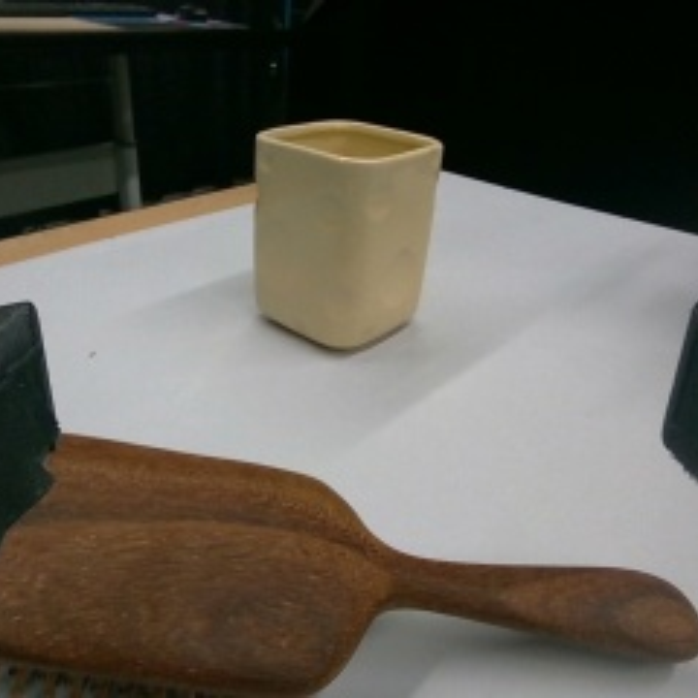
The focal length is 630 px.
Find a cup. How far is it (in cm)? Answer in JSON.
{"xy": [347, 228], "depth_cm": 31.8}
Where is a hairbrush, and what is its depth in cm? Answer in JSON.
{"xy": [283, 580], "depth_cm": 17.7}
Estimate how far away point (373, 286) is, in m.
0.340
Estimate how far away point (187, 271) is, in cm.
45.1
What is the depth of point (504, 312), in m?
0.419
